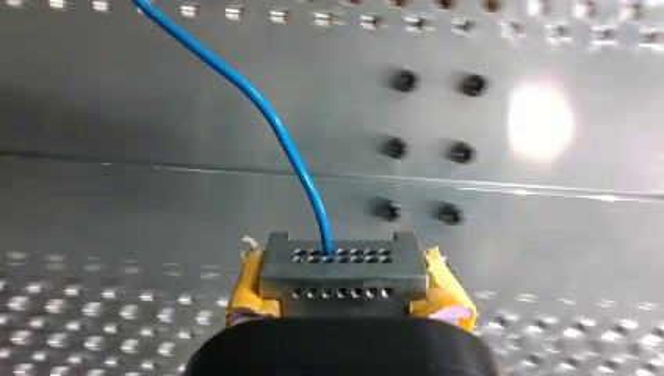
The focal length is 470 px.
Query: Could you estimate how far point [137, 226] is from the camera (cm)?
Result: Roughly 23.6 centimetres from the viewpoint.
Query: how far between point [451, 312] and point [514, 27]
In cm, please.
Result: Close to 14.2 centimetres.
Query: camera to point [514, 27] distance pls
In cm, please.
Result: Close to 20.5 centimetres.
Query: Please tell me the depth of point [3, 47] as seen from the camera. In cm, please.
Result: It's 21.7 centimetres away.
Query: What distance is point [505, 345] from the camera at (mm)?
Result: 242 millimetres, roughly.
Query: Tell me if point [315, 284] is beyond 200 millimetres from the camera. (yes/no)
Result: No
